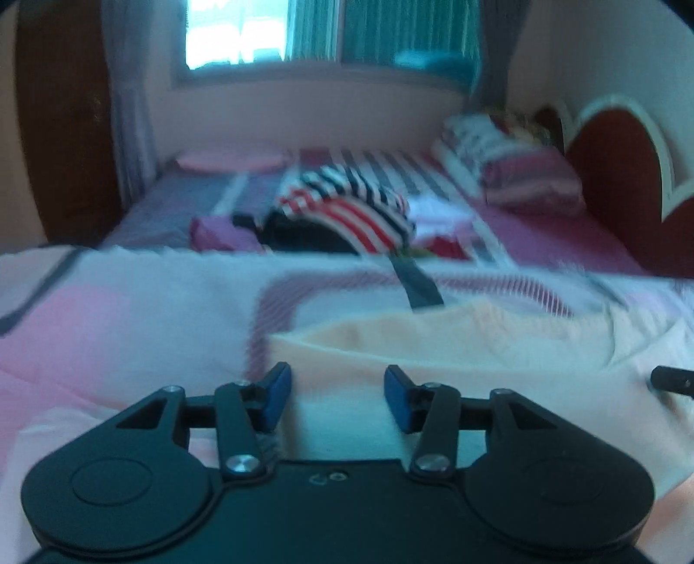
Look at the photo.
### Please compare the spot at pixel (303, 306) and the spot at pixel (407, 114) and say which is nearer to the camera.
the spot at pixel (303, 306)

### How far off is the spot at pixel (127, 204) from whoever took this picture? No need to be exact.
1.40 m

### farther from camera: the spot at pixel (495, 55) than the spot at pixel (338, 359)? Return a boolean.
true

